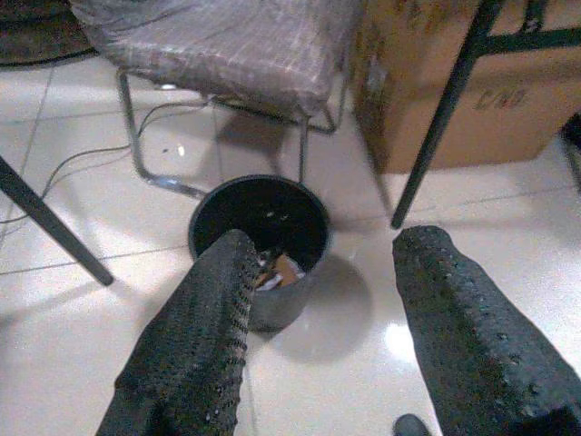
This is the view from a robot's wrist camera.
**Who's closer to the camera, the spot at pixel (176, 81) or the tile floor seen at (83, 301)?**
The spot at pixel (176, 81)

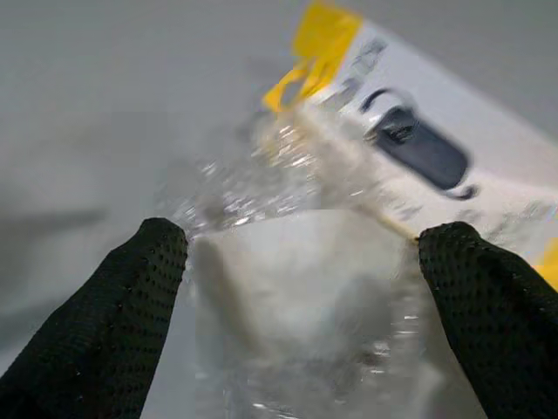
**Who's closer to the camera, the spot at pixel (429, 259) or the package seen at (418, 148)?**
The spot at pixel (429, 259)

